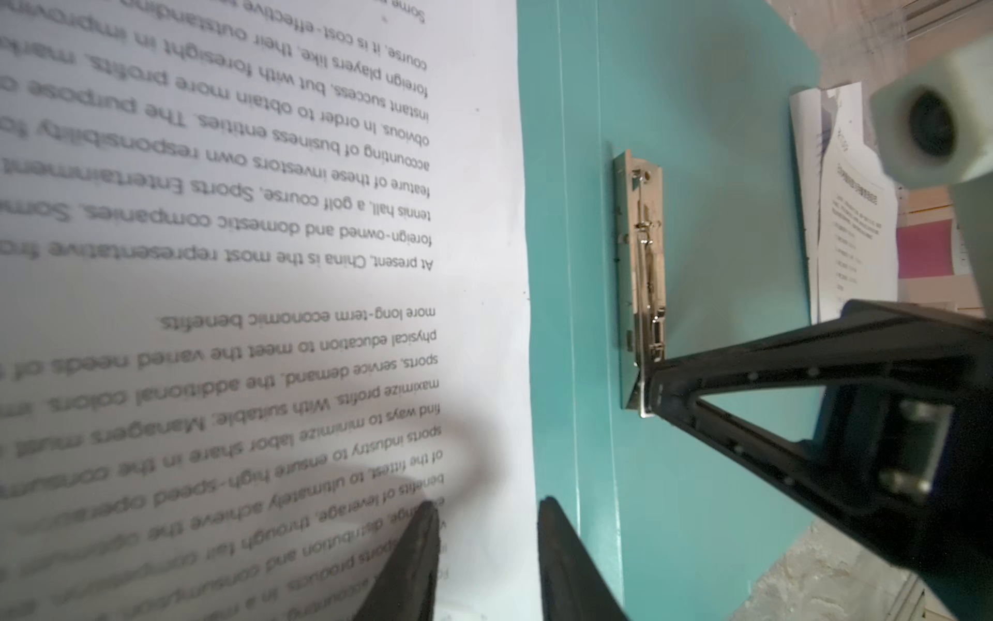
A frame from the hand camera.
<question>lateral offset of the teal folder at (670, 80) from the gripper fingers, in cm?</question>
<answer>9 centimeters right.</answer>
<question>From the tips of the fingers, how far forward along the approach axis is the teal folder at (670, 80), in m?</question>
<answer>0.13 meters.</answer>
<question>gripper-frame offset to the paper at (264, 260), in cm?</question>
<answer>5 centimeters left, then 6 centimeters up, then 1 centimeter forward.</answer>
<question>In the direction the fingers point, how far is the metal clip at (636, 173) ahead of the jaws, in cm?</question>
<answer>9 centimeters.</answer>
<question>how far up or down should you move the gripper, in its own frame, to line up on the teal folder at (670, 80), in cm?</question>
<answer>11 centimeters up.</answer>
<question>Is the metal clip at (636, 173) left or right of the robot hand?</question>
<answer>Right.</answer>
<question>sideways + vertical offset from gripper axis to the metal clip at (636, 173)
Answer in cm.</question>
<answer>6 centimeters right, then 7 centimeters up.</answer>
